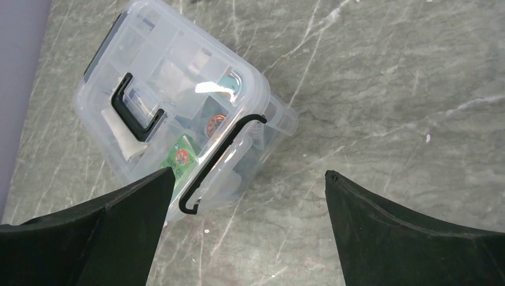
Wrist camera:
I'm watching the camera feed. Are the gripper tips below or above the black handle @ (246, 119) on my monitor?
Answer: below
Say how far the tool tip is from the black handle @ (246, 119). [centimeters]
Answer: 6.9
